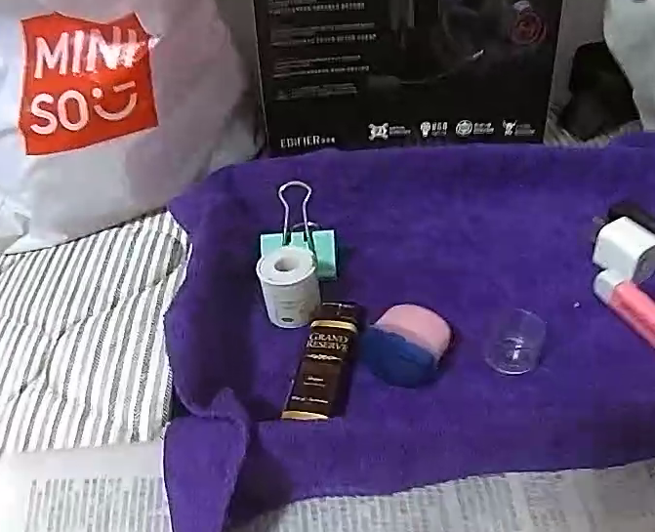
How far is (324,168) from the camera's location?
0.37m

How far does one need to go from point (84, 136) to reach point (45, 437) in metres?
0.17

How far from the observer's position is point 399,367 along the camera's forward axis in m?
0.26

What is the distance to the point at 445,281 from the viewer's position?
0.32 meters

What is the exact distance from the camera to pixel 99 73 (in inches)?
12.34

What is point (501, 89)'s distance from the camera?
0.41 meters

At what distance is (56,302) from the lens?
35.5 cm

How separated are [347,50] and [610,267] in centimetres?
22.5

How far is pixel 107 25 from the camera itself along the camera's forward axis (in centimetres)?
29.9

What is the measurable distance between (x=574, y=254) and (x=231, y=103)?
0.821 ft

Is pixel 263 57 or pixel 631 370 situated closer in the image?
pixel 631 370

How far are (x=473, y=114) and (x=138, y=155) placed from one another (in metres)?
0.24

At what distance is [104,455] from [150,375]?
52mm

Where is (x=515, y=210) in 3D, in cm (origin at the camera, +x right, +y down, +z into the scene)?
(11.7, -3.8, 36.7)

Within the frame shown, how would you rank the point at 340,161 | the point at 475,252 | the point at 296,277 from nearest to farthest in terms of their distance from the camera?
the point at 296,277 → the point at 475,252 → the point at 340,161

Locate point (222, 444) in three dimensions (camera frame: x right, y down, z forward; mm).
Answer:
(-40, 64, 211)

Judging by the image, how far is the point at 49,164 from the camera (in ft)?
1.14

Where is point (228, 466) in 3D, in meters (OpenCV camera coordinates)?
(-0.037, 0.070, 0.206)

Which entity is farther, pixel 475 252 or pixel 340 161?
pixel 340 161

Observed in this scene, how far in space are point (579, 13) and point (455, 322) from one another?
346 mm

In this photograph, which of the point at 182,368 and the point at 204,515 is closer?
the point at 204,515

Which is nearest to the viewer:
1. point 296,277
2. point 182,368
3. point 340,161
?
point 182,368

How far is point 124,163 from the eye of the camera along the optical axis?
0.36 meters
